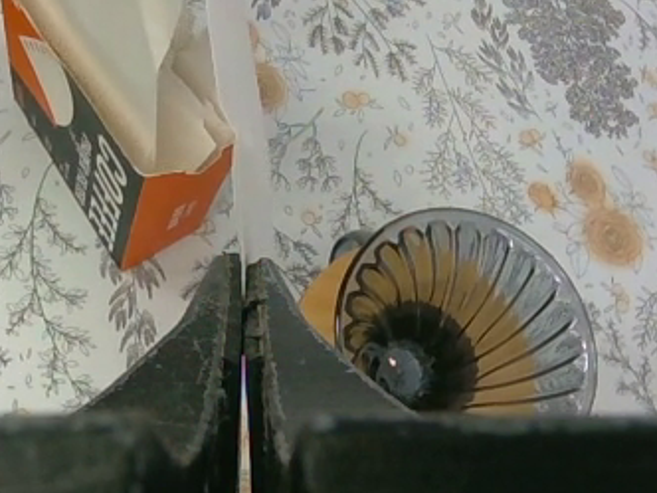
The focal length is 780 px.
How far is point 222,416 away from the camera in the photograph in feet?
0.265

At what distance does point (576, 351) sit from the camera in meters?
0.330

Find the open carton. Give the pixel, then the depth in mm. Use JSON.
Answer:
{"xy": [99, 183], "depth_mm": 390}

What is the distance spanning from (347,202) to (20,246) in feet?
0.664

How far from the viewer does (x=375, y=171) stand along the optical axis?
1.687ft

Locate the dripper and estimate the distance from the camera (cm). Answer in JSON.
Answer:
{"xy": [466, 311], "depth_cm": 37.0}

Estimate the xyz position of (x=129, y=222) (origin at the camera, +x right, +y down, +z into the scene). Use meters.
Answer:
(-0.100, -0.012, 0.382)

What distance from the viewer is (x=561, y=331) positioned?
1.105ft

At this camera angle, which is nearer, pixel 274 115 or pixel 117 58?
pixel 117 58

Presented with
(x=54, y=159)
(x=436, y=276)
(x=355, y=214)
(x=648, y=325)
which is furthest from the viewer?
(x=648, y=325)

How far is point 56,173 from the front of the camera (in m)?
0.450

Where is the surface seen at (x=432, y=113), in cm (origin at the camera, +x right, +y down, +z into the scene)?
(7.2, -9.3, 54.3)

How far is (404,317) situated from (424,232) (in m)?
0.057

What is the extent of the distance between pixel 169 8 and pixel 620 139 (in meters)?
0.398

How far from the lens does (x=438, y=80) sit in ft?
1.817

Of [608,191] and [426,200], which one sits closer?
[426,200]

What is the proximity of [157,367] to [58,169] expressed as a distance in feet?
1.277

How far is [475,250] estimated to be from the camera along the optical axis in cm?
34.1

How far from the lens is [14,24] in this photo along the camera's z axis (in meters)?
0.368

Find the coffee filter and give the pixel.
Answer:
[228, 66]
